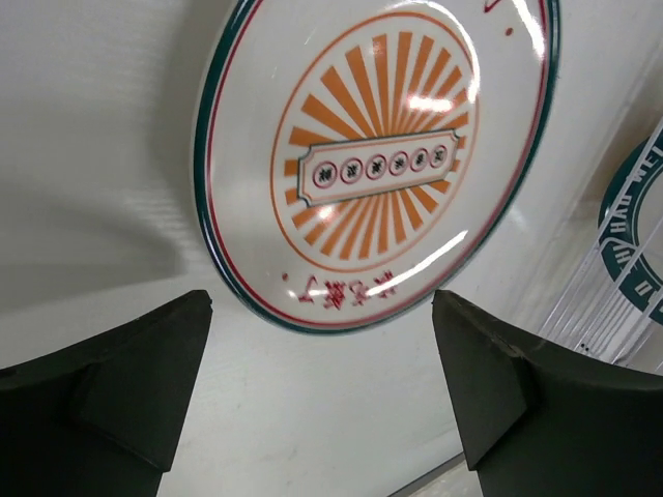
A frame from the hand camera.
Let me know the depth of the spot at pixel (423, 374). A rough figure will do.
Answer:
Approximately 321 mm
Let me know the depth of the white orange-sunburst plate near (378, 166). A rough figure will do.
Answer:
Approximately 173 mm
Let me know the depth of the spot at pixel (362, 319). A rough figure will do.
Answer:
Approximately 208 mm
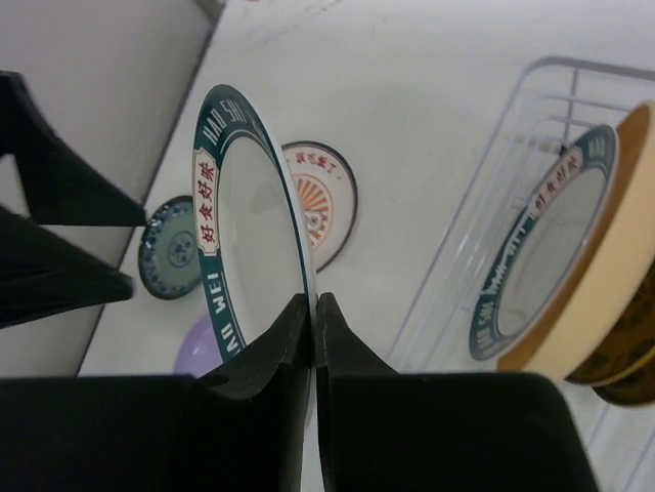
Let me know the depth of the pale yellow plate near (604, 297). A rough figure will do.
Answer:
Approximately 172 mm
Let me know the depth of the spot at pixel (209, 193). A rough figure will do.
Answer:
Approximately 259 mm
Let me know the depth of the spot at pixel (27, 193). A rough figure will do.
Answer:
Approximately 268 mm
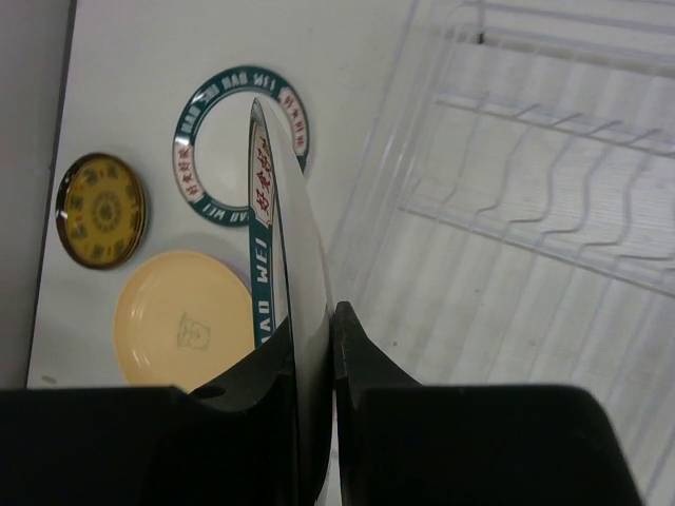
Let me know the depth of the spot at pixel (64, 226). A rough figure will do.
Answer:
Approximately 555 mm
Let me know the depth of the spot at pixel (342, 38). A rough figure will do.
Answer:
Approximately 439 mm
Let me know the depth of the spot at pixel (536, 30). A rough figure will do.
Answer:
Approximately 375 mm
